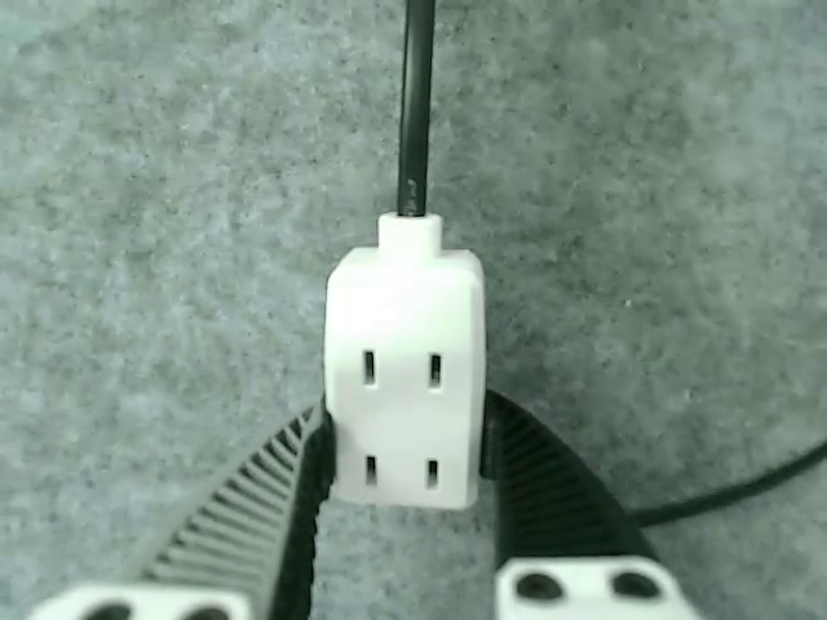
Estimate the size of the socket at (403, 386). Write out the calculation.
True size ≈ 5.6 cm
Edge pixels: (400, 505), (409, 217)
Size in the image = √((409 - 400)² + (505 - 217)²) = 288 px
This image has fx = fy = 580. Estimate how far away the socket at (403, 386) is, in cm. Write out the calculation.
Depth = focal length × true size / size in the image = 580 × 5.6 / 288 = 11.3 cm
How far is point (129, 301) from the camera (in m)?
0.140
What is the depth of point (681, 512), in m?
0.148
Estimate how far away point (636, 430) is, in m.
0.146
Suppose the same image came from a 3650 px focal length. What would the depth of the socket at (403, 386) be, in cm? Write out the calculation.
Depth = focal length × true size / size in the image = 3650 × 5.6 / 288 = 71.0 cm
